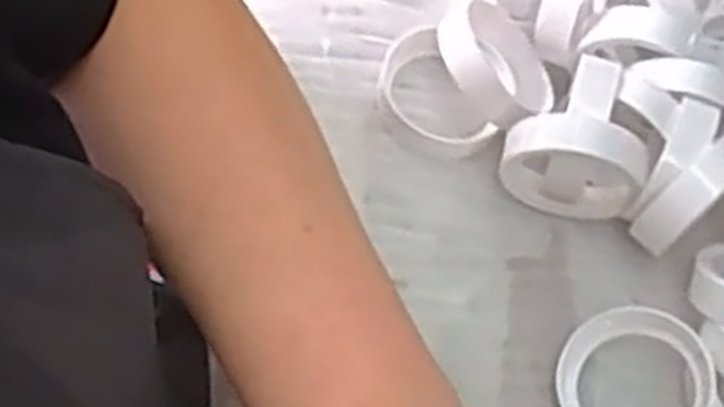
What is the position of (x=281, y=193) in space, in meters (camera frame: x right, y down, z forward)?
(-0.024, -0.003, 0.327)

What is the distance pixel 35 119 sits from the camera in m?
0.269

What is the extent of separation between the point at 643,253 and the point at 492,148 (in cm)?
7.0

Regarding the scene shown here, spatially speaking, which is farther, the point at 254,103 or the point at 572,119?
the point at 572,119

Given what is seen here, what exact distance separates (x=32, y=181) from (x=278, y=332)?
84 millimetres

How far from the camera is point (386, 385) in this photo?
297 millimetres

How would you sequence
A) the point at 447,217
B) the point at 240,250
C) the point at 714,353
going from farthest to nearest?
1. the point at 447,217
2. the point at 714,353
3. the point at 240,250

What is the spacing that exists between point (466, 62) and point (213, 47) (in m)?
0.108

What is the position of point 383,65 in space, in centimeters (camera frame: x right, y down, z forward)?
(0.9, -5.5, 44.3)

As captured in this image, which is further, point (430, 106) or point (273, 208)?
point (430, 106)

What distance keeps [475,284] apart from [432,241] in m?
0.023

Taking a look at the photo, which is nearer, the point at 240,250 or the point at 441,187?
the point at 240,250

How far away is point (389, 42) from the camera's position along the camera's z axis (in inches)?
17.60

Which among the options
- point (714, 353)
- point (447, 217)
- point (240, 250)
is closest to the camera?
point (240, 250)

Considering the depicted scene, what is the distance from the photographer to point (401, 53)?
17.44 inches

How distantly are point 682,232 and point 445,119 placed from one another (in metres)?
0.102

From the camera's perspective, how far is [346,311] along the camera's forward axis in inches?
12.18

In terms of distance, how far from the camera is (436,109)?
44.3cm

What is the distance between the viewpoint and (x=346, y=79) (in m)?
0.441

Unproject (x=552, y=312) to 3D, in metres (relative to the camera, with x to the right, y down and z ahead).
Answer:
(0.071, 0.041, 0.411)

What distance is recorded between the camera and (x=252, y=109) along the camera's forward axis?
1.130 feet

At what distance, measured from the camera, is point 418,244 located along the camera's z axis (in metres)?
0.417

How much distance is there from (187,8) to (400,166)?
0.372 feet
